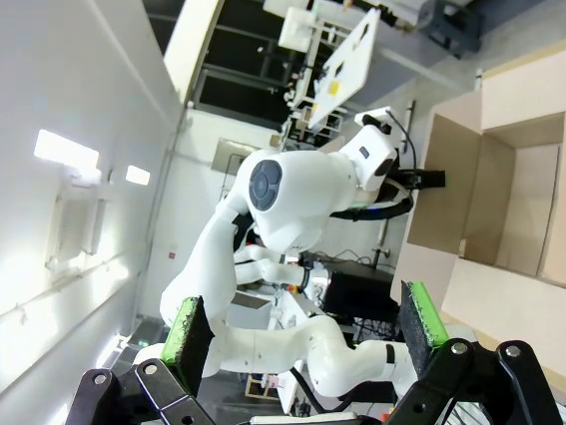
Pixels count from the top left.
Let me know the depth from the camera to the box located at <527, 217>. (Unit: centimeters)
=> 56.9 centimeters
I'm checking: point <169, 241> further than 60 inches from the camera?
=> yep
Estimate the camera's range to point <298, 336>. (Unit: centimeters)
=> 76.4 centimeters
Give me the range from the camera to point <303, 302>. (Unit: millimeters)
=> 1719 millimeters
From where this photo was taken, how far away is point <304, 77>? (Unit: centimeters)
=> 269.1 centimeters
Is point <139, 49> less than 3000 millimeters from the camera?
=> yep
